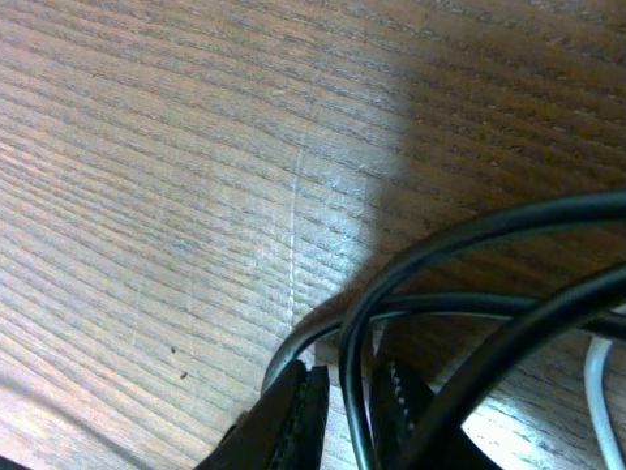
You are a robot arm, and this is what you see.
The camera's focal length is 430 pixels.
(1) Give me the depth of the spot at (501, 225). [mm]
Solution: 73
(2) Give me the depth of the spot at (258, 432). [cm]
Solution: 6.4
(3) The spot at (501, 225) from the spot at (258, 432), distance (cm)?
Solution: 5.3
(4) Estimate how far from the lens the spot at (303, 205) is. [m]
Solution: 0.090
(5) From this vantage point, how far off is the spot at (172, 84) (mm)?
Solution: 94
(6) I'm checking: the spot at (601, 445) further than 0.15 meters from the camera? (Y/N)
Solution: N
